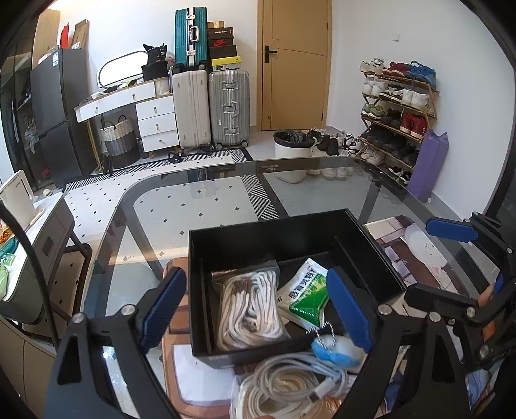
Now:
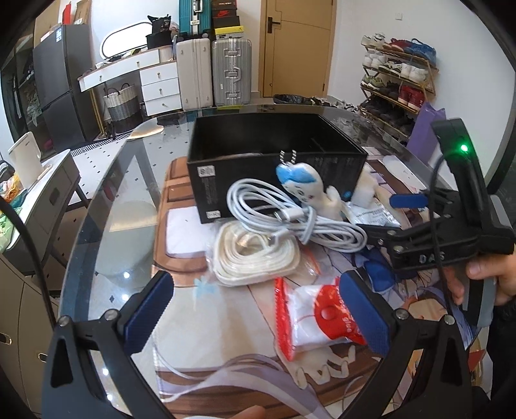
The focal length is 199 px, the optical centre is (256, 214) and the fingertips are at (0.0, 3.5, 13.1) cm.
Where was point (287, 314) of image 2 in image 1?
out of view
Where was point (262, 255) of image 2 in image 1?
[286, 413]
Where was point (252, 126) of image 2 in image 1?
[262, 233]
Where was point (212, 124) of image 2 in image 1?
[215, 237]
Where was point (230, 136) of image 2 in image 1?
[236, 246]
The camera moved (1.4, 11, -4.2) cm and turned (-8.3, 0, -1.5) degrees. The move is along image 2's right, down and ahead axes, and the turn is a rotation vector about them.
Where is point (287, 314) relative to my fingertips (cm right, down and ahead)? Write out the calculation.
Same point in image 1: out of view, so can't triangulate
Depth ~ 12.3 cm
Right of the camera ~ 2.1 cm
Down from the camera ~ 6.9 cm
From the fingertips = (right, down, depth) - fingertips = (2.1, 6.9, 12.3) - (0.0, 3.5, 13.1) = (2.1, 3.4, -0.8) cm
Between the fingers? no
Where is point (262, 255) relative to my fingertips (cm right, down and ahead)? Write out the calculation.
Same point in image 1: (286, 413)
Lens distortion: too large to triangulate
Depth ~ 15.8 cm
Right of the camera ~ 0.4 cm
Down from the camera ~ 3.4 cm
From the fingertips = (right, down, depth) - fingertips = (0.4, 3.4, 15.8) - (0.0, 3.5, 13.1) = (0.4, -0.1, 2.7) cm
Between the fingers? no
